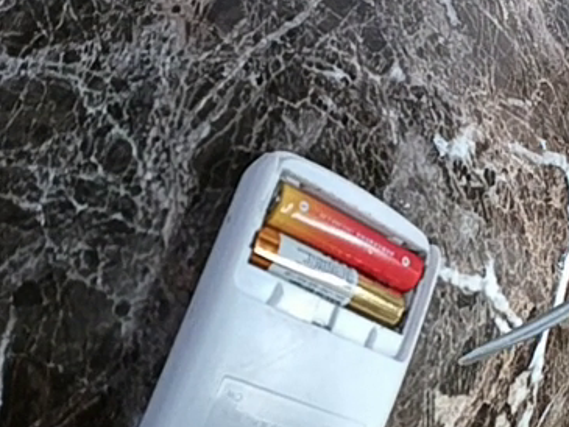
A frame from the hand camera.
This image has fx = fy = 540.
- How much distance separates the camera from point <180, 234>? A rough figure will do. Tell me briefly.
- The depth of point <180, 234> is 12 cm.
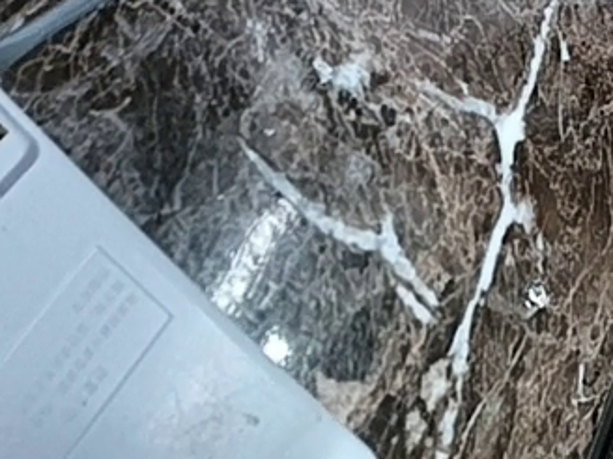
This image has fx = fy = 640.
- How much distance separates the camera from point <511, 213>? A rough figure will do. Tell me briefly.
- The depth of point <511, 213> is 19 cm.
